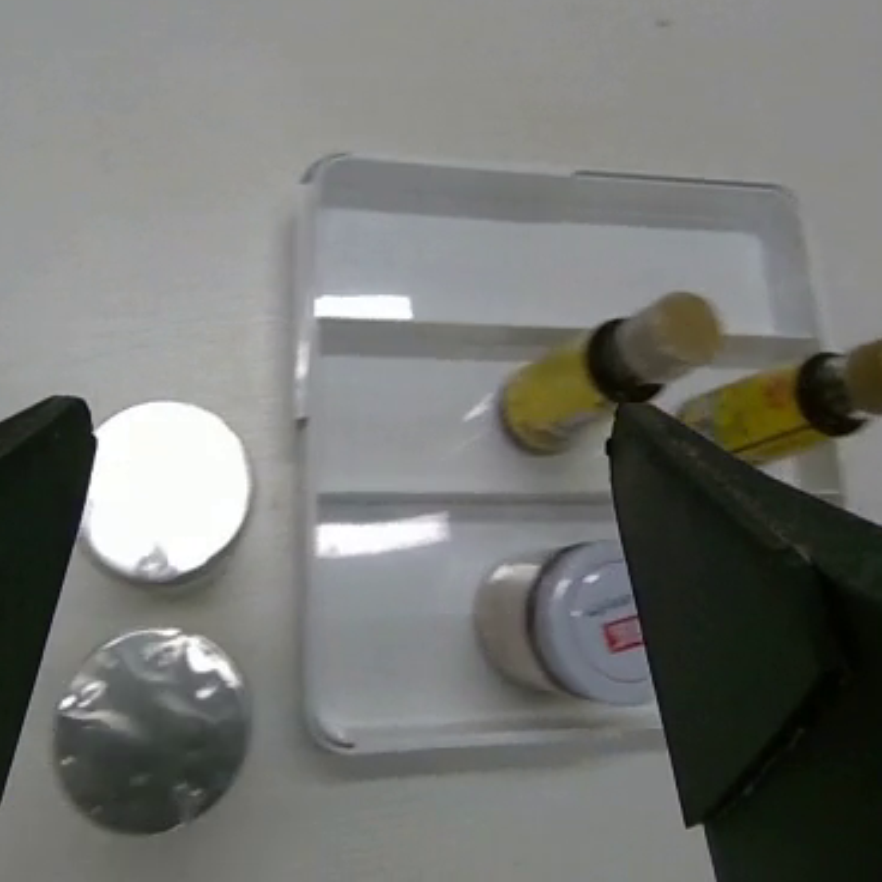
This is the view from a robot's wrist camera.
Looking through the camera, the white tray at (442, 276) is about 48.7 cm away.
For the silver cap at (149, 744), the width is 5.5 cm.
